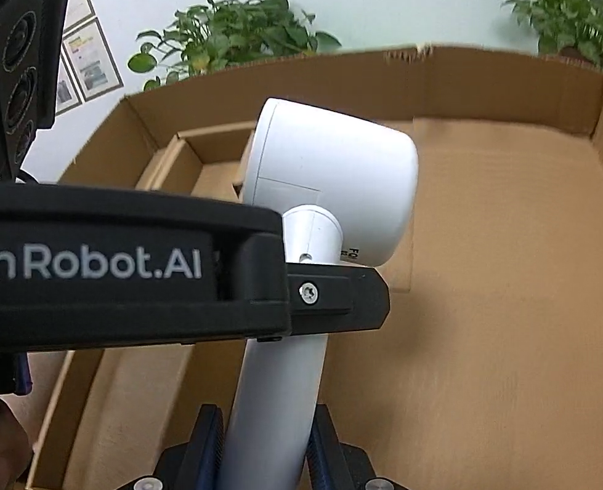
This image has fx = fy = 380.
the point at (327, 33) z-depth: 0.996 m
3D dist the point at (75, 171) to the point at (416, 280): 0.288 m
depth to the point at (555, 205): 0.232 m
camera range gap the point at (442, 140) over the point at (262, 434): 0.197 m
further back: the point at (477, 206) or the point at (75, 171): the point at (75, 171)
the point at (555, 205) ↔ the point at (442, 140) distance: 0.105 m
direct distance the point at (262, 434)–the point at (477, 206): 0.221 m
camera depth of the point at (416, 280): 0.227 m
